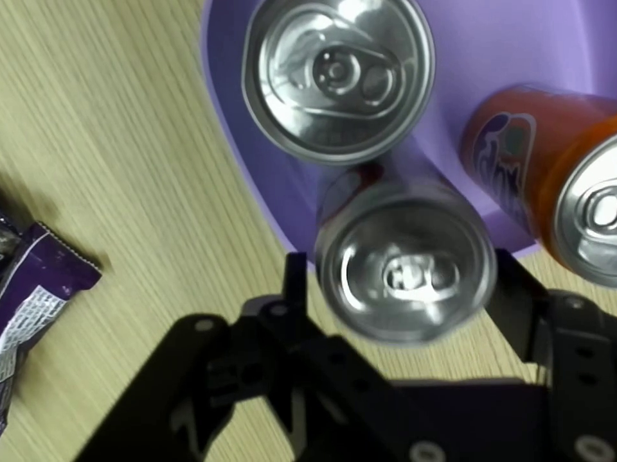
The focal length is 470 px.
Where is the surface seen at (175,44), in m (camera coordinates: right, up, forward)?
(-0.066, 0.092, 0.232)

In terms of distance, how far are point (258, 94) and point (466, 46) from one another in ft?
0.442

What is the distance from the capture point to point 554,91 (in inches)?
7.66

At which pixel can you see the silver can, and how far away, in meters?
(405, 276), 0.140 meters

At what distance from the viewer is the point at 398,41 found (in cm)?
13.3

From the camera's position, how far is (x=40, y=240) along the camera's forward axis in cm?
26.1

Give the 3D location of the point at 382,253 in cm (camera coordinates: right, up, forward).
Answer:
(2.2, -0.7, 14.0)

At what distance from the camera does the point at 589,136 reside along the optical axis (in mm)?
139

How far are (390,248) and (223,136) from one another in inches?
5.49

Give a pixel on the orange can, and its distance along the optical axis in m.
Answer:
(614,193), 0.135 m

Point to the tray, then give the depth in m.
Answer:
(524, 45), 0.223 m

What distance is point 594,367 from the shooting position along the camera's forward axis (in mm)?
93

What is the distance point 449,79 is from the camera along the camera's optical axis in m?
0.231

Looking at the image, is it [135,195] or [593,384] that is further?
[135,195]

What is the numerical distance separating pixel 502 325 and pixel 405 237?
43 millimetres

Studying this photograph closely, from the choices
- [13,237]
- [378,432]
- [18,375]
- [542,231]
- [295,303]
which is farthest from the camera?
[18,375]

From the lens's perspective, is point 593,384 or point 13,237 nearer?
point 593,384

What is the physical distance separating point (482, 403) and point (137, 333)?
24.9 cm

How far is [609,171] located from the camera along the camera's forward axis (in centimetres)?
13.5

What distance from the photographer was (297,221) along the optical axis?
9.57 inches
